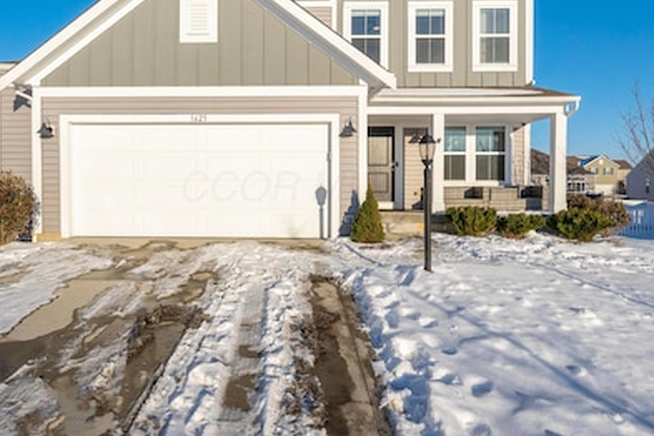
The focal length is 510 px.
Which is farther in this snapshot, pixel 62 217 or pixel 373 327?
pixel 62 217

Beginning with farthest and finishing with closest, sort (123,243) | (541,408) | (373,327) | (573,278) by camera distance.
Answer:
(123,243) → (573,278) → (373,327) → (541,408)

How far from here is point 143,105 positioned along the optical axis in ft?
30.4

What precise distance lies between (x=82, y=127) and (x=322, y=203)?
4.85 m

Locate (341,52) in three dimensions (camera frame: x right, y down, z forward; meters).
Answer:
(0.26, -3.09, 9.30)

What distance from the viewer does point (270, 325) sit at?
15.6 feet

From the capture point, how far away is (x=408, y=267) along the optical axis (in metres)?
7.03

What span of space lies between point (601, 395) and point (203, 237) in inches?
290

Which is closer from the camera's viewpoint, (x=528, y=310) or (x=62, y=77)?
(x=528, y=310)

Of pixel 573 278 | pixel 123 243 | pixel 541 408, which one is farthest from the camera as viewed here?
pixel 123 243

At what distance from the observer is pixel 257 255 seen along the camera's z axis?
7.97 metres

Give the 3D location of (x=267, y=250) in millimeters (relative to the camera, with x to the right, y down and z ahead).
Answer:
(-1014, 519, 8421)

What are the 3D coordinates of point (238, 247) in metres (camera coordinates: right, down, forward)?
(-1.52, 0.48, 8.62)

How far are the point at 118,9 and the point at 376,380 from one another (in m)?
8.60

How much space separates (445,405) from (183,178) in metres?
7.35

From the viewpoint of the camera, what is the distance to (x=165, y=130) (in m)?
9.43

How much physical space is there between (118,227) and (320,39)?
522 centimetres

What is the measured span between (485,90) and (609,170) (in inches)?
2256

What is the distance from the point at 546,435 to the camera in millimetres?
2975

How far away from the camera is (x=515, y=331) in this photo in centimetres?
461

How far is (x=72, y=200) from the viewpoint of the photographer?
9382mm

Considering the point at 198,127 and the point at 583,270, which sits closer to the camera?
the point at 583,270

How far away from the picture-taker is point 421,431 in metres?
3.03
